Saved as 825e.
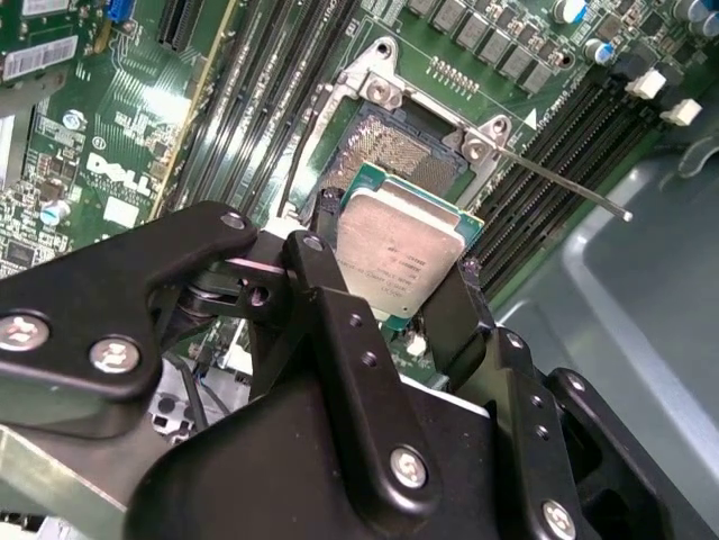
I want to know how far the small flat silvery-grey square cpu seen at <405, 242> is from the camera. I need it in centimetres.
14.5 cm
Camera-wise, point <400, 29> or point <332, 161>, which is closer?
point <400, 29>
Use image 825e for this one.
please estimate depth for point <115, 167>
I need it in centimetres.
18.6 cm
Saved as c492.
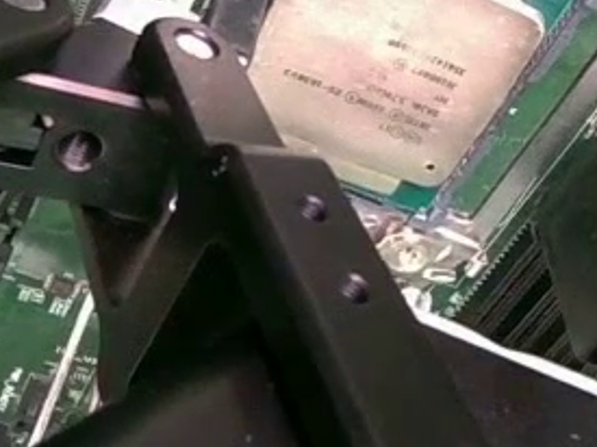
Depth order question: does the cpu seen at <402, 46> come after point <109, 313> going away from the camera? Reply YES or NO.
YES
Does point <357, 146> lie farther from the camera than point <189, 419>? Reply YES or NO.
YES
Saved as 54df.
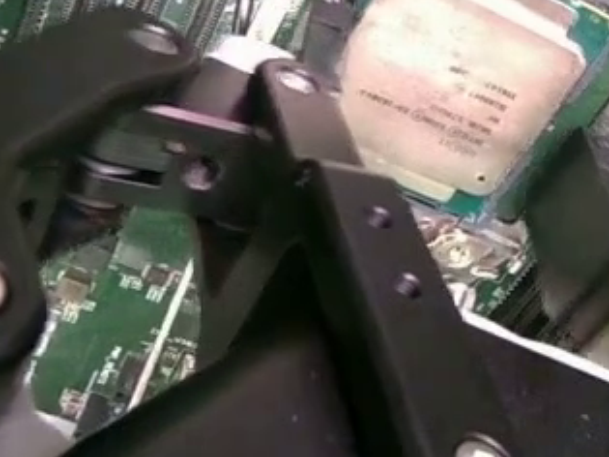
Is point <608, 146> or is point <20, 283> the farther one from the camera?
point <608, 146>
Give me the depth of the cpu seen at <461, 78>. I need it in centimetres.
13.9 cm
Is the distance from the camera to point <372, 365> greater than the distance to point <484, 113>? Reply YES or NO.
NO
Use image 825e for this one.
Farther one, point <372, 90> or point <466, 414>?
point <372, 90>
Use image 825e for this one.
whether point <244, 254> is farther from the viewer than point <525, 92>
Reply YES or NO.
NO
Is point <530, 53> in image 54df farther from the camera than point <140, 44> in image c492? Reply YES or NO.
YES
